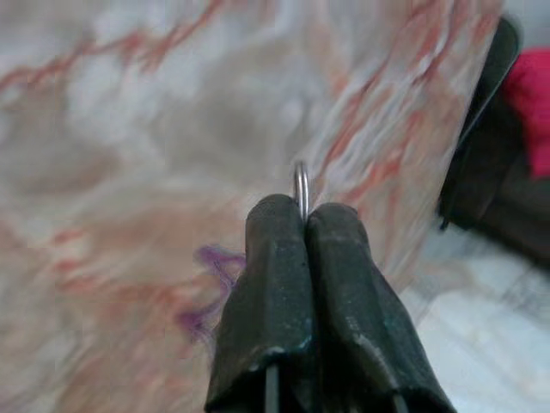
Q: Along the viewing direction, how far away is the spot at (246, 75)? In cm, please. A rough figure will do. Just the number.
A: 25
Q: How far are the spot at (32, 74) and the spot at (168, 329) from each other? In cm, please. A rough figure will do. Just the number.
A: 24
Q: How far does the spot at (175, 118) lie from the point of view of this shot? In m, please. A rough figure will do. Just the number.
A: 0.23
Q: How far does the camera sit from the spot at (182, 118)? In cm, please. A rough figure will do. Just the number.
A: 23
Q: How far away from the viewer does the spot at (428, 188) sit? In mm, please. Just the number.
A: 581
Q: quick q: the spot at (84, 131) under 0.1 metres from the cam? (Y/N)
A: N
